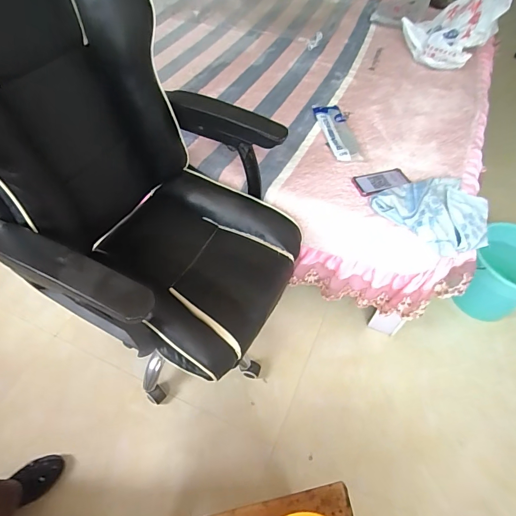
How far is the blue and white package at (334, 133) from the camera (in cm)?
123.9
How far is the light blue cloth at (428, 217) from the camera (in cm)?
100.1
